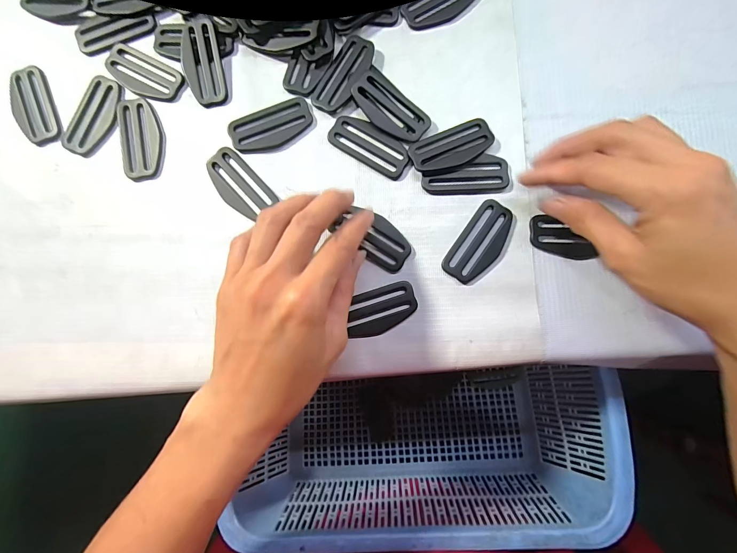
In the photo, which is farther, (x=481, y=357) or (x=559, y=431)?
(x=559, y=431)

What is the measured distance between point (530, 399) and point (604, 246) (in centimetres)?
26.4

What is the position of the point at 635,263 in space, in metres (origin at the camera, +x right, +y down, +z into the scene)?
(0.133, -0.007, 0.172)

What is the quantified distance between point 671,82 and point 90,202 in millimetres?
419

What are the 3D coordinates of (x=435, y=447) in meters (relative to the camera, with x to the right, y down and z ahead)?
(0.076, 0.194, 0.391)

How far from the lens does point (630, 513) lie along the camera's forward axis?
0.913 feet

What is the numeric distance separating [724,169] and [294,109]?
245 millimetres

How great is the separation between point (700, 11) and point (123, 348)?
0.465 m

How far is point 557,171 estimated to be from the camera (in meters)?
0.196

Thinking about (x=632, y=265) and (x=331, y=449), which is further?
(x=331, y=449)

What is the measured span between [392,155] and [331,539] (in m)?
0.314

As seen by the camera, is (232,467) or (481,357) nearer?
(232,467)

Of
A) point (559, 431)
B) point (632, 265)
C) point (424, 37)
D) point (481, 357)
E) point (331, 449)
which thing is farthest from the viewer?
point (331, 449)

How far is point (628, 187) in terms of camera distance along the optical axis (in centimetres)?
16.7

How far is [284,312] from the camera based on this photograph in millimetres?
165

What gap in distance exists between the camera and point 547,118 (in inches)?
9.58

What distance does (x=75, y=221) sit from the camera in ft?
0.811

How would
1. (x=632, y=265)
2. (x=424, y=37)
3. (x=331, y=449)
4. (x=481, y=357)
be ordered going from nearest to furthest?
(x=632, y=265) < (x=481, y=357) < (x=424, y=37) < (x=331, y=449)

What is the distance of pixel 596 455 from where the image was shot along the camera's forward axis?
0.307 m

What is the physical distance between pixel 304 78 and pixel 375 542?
0.370 metres

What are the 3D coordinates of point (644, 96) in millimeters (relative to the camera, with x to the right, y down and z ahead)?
(192, -125, 240)

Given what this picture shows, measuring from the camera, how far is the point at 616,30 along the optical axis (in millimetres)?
244

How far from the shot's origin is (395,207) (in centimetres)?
24.2
